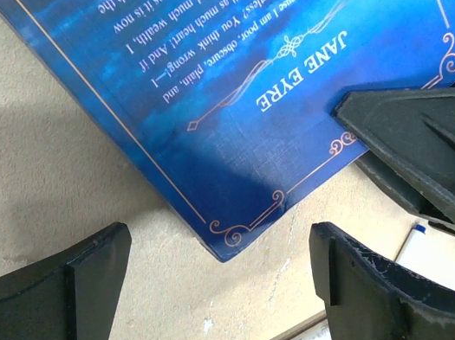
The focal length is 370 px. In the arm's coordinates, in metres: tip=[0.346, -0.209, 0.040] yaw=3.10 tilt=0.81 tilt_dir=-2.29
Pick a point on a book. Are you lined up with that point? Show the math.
Book: pixel (209, 51)
Spot straight below the gripper: (223, 230)
Error right in the image ≈ -0.009 m
Error up in the image ≈ 0.068 m
Image right, in the arm's axes = (cos(yaw), sin(yaw)) = (cos(3.10), sin(3.10)) = (-0.999, 0.042)
Image up, in the arm's axes = (-sin(yaw), cos(yaw)) = (-0.042, -0.999)
Move = error right × image right + error up × image up = -0.009 × (-0.999, 0.042) + 0.068 × (-0.042, -0.999) = (0.006, -0.068) m
Goal = tip + move = (0.346, -0.209) + (0.006, -0.068) = (0.352, -0.277) m
Length of the move = √(0.006² + (-0.068)²) = 0.068 m
Lined up (within 0.02 m)? 0.068 ≥ 0.02, so no
